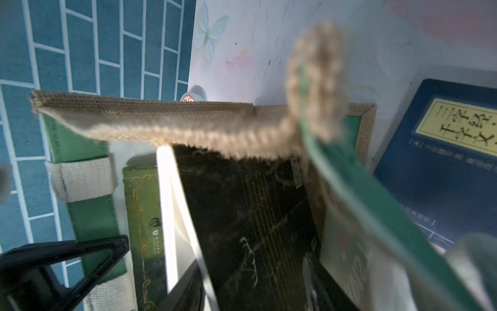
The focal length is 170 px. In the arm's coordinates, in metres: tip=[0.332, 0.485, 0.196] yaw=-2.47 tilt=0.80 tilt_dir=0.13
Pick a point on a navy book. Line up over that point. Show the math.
Navy book: at (437, 166)
Where the gripper would land: (340, 193)
Error right in the picture ≈ 0.082 m
Error up in the picture ≈ 0.040 m
Picture right, in the arm's axes = (cos(yaw), sin(yaw)) = (cos(-2.47), sin(-2.47)) = (-0.783, -0.622)
Picture up, in the arm's axes = (-sin(yaw), cos(yaw)) = (0.622, -0.783)
Move = error right · picture right + error up · picture up = 0.082 · (-0.783, -0.622) + 0.040 · (0.622, -0.783) = (-0.039, -0.082) m
Goal = tip + move = (0.332, 0.485) + (-0.039, -0.082) = (0.293, 0.403) m
Distance to move = √((-0.039)² + (-0.082)²) = 0.091 m
Lined up to begin with (within 0.02 m)? 0.091 ≥ 0.02, so no
